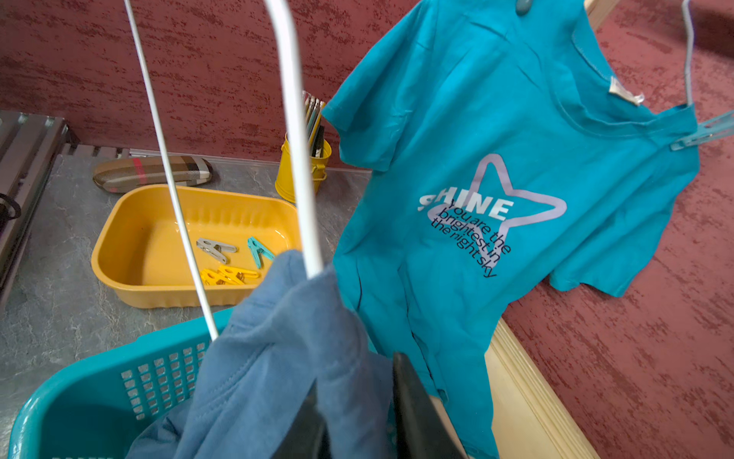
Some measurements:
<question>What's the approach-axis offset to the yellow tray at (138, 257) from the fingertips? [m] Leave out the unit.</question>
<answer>0.232</answer>
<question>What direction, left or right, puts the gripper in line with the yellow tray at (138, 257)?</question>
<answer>left</answer>
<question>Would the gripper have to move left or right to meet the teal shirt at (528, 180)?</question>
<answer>right</answer>
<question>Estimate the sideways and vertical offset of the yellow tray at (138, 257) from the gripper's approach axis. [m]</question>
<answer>0.309 left / 0.107 down</answer>
